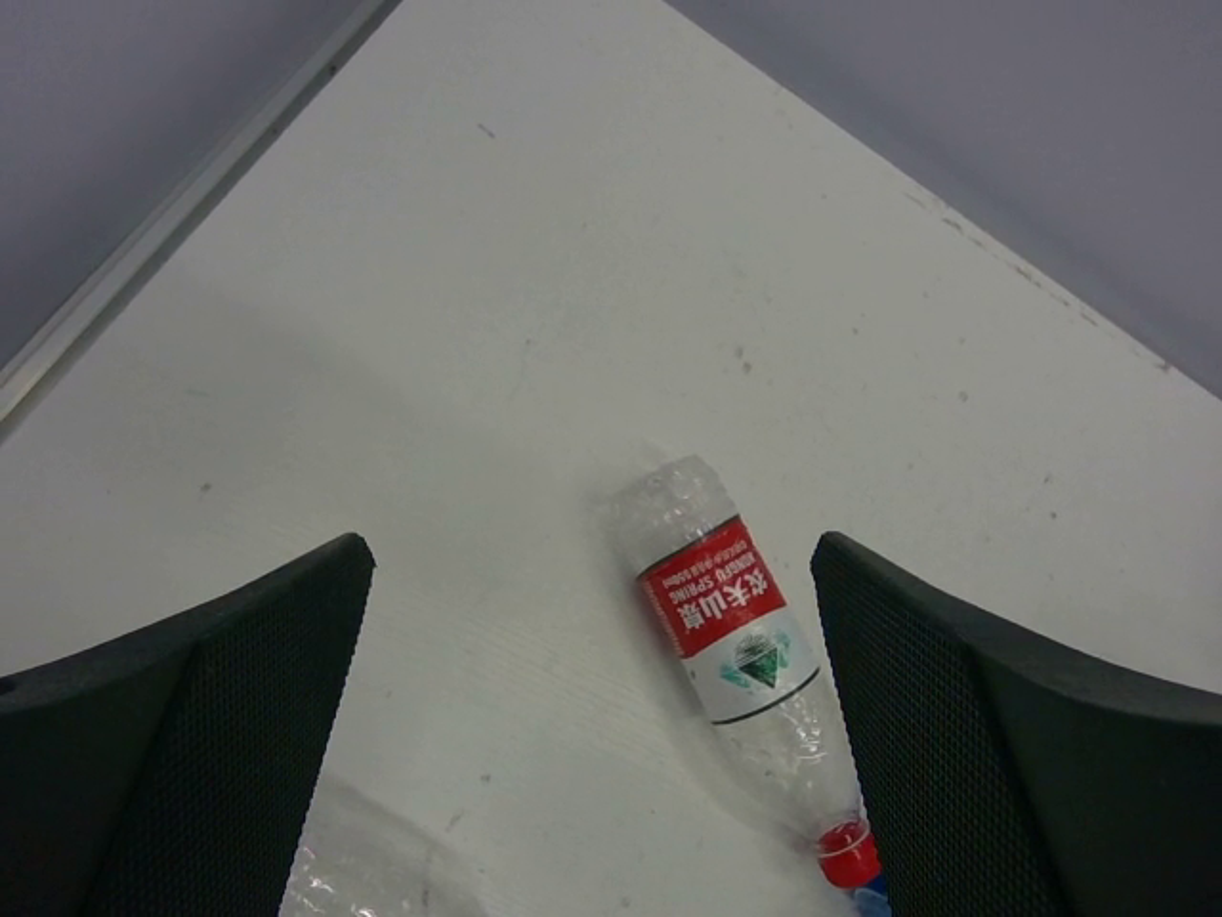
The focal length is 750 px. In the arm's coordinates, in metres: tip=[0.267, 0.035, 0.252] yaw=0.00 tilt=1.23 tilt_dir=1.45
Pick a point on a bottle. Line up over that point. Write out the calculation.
Bottle: pixel (745, 650)
Going straight down, the gripper lands at: (433, 682)
Gap right in the picture ~ 0.139 m
Gap up in the picture ~ 0.015 m
Picture right, in the arm's axes = (cos(yaw), sin(yaw)) = (cos(0.00), sin(0.00)) = (1.000, 0.000)
Picture up, in the arm's axes = (-sin(yaw), cos(yaw)) = (0.000, 1.000)
Move = gap right * picture right + gap up * picture up = 0.139 * (1.000, 0.000) + 0.015 * (0.000, 1.000) = (0.139, 0.015) m
New position = tip + move = (0.267, 0.035) + (0.139, 0.015) = (0.406, 0.050) m
Length of the move = sqrt(0.139**2 + 0.015**2) = 0.140 m
Lined up before the move (within 0.02 m)? 0.140 >= 0.02, so no
